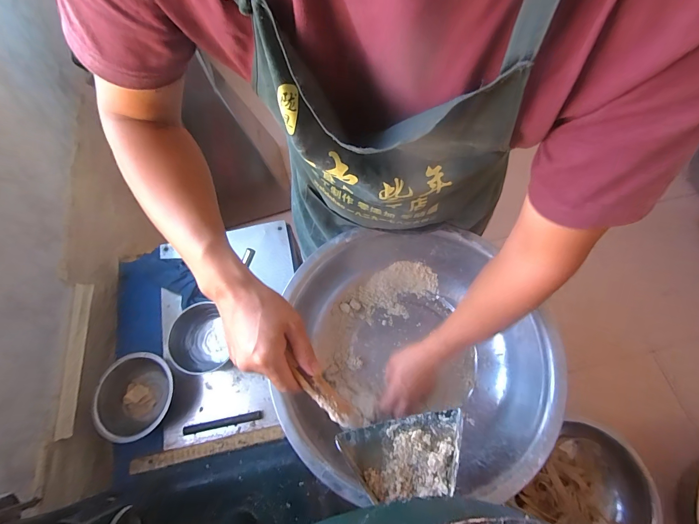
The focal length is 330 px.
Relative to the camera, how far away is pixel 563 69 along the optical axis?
0.204 m

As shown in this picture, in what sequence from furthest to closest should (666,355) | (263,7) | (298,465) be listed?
(666,355) → (298,465) → (263,7)

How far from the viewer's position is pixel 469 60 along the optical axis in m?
0.218

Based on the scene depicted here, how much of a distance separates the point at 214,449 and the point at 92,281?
21.05 inches

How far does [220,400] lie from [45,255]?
52.8cm

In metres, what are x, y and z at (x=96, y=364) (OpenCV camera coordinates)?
(-0.636, 0.257, 0.820)

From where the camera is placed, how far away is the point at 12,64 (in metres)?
0.771

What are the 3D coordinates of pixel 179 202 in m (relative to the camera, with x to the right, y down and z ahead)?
(-0.181, -0.063, 0.349)

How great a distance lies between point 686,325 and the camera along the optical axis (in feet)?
4.415

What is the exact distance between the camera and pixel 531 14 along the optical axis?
0.591ft

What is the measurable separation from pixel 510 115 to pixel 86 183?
1097 mm

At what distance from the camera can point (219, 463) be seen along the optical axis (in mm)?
718

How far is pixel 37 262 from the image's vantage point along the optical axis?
0.737m

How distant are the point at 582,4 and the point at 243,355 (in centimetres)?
36.6

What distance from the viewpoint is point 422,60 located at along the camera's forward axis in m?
0.221

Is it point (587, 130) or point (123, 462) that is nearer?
point (587, 130)

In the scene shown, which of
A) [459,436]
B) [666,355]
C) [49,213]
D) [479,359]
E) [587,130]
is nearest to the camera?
[587,130]

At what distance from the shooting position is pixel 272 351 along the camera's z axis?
1.059ft

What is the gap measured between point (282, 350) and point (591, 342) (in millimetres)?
1610

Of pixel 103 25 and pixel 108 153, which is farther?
pixel 108 153

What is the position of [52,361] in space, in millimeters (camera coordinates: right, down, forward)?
(-652, 219, 719)

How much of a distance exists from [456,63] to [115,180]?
1.109m

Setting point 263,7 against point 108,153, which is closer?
point 263,7
